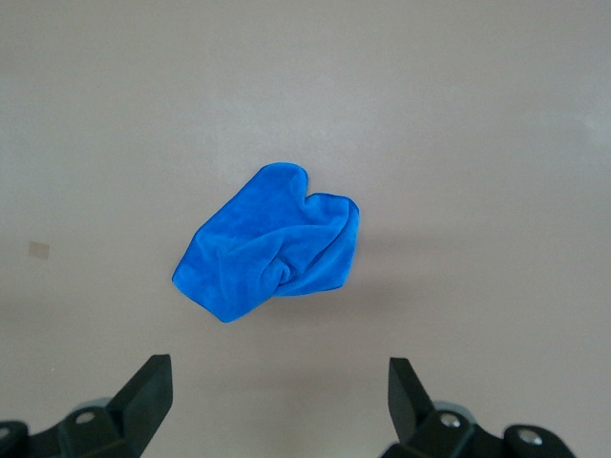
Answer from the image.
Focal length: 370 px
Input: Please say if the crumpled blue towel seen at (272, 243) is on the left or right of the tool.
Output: Left for the crumpled blue towel.
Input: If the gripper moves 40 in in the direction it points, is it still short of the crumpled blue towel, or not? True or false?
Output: false
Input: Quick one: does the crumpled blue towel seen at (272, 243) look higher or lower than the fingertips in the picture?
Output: The crumpled blue towel seen at (272, 243) is higher in the picture.
